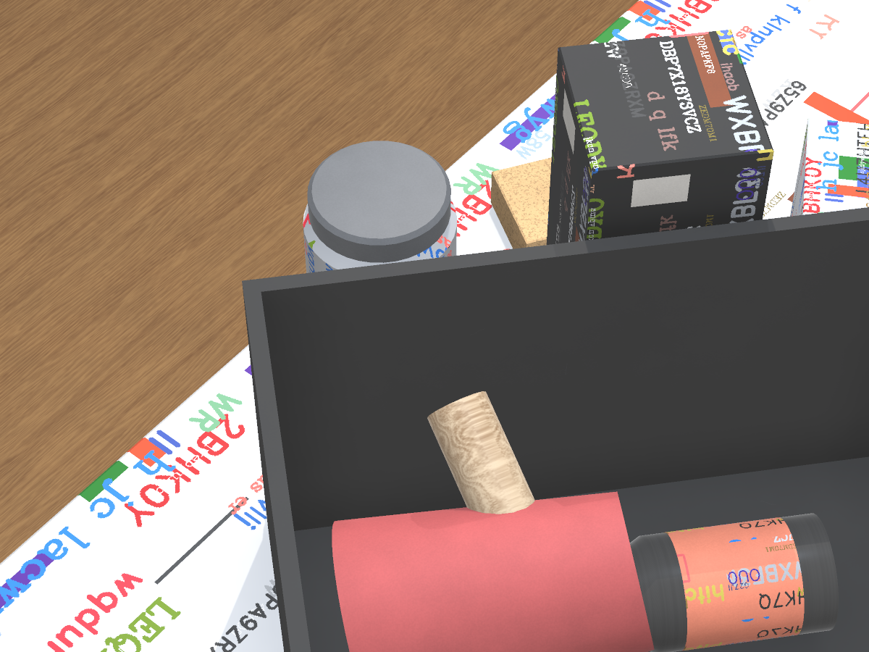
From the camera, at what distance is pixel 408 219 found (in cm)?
90.7

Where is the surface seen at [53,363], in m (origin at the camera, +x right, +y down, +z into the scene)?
(-0.390, 0.038, 2.208)

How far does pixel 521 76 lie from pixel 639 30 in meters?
1.288

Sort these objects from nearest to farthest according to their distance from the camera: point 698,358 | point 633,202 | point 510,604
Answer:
point 510,604 → point 633,202 → point 698,358

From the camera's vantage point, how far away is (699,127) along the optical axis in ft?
2.829

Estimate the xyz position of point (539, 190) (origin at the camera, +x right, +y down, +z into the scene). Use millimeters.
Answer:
(53, -68, 1085)

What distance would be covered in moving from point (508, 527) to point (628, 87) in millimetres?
193

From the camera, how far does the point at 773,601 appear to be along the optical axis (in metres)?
0.905

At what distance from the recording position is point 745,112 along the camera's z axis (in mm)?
868

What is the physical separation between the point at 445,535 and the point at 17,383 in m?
1.448

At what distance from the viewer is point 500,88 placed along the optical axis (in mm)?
2466

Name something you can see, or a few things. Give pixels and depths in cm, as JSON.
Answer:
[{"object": "bottle", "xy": [737, 582], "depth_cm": 90.3}]

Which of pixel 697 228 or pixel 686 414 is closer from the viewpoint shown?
pixel 697 228

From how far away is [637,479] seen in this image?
0.988 metres

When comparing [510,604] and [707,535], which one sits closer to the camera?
[510,604]

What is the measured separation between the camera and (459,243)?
1.095m

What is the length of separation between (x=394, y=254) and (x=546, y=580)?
17.6 cm

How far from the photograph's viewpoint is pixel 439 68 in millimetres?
2488
